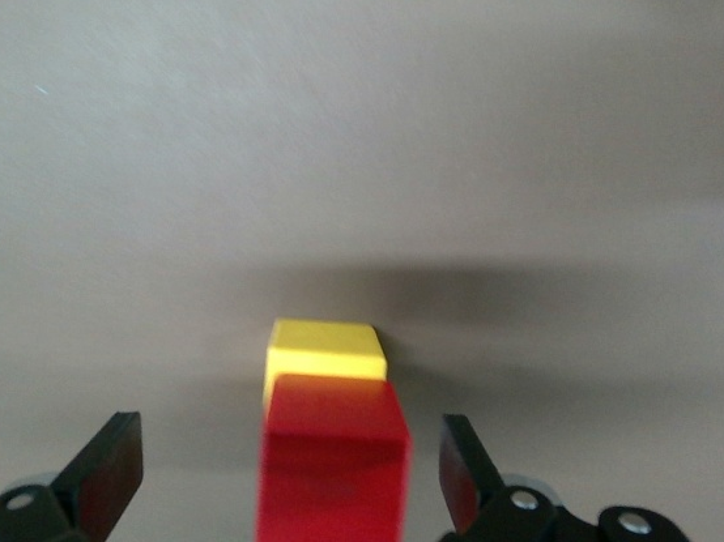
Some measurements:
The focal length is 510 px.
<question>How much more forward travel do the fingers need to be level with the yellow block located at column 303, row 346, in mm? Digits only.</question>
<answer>53</answer>
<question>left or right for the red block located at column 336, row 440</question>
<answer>right</answer>
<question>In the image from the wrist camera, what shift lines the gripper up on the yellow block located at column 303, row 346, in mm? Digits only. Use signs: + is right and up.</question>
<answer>2, 10</answer>
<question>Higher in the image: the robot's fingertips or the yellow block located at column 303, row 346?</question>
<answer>the yellow block located at column 303, row 346</answer>
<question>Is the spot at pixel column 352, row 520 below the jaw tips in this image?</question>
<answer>yes</answer>
